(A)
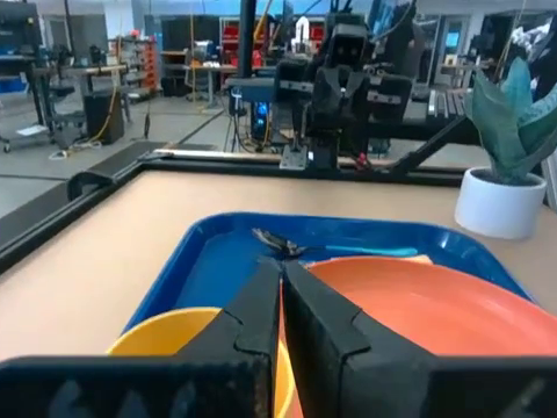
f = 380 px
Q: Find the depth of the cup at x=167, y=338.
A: Approx. 7.5 in.
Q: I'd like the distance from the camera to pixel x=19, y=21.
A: Approx. 140.3 in.
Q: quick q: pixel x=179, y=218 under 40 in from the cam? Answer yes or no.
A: Yes.
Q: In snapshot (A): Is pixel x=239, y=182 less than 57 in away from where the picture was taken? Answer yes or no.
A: Yes.
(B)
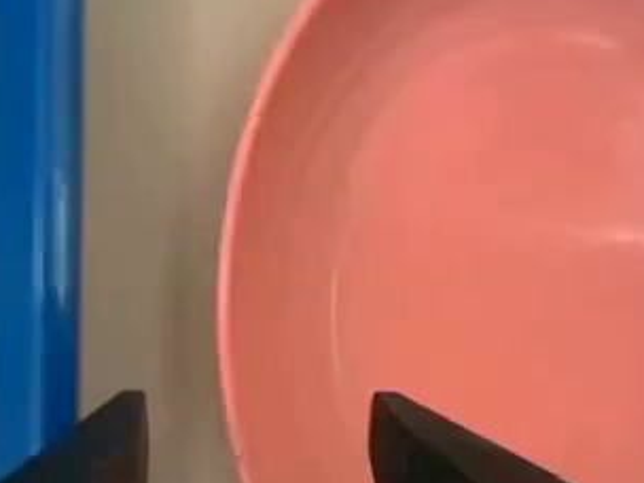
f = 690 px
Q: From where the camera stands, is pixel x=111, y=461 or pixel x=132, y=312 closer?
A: Pixel x=111, y=461.
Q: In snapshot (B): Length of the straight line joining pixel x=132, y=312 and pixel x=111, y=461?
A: Approx. 5.0 in.
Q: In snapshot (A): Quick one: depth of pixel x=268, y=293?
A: Approx. 3.3 in.
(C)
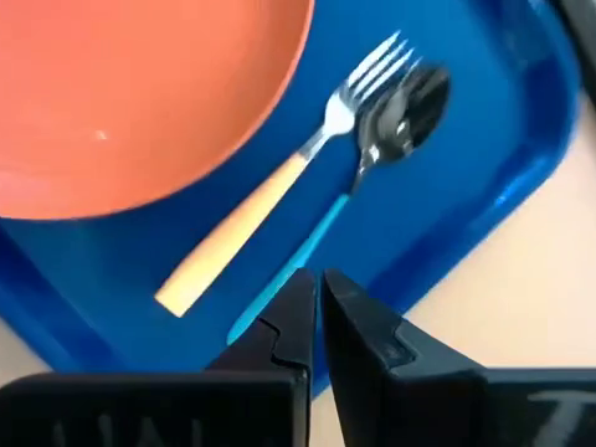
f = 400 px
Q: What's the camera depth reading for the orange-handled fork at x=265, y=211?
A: Approx. 9.6 in.
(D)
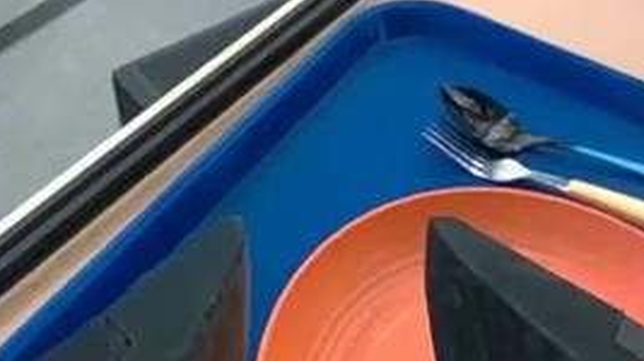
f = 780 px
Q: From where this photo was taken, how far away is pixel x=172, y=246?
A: Approx. 18.6 in.
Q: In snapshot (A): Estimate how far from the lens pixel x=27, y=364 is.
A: Approx. 1.3 in.
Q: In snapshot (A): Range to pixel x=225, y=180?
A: Approx. 29.0 in.
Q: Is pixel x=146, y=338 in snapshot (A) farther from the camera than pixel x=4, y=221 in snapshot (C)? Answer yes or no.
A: No.
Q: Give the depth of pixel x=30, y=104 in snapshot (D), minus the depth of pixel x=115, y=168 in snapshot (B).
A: 66.3 in.
